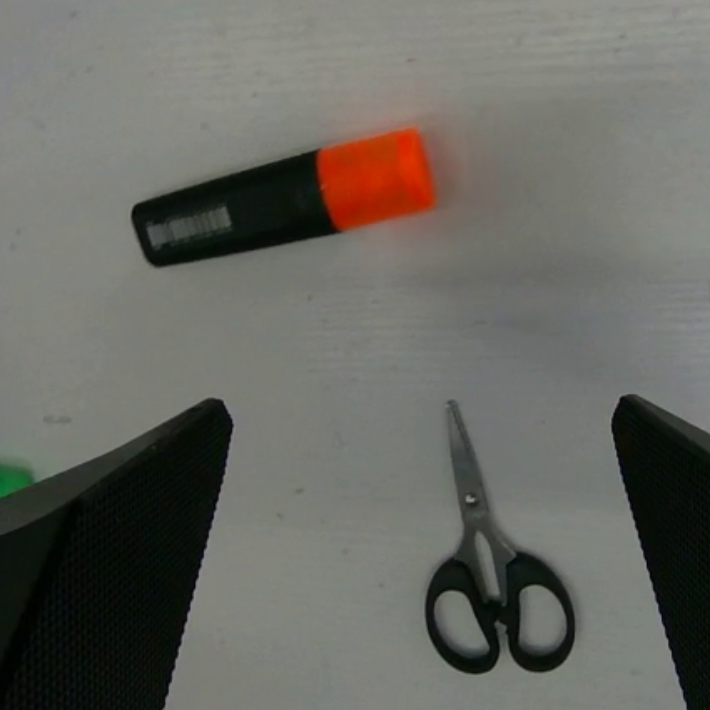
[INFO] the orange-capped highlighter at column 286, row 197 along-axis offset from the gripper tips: 8.2 centimetres
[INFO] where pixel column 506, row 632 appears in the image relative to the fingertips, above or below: below
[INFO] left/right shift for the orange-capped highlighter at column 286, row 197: left 4.4 centimetres
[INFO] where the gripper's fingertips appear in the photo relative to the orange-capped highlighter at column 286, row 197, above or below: below
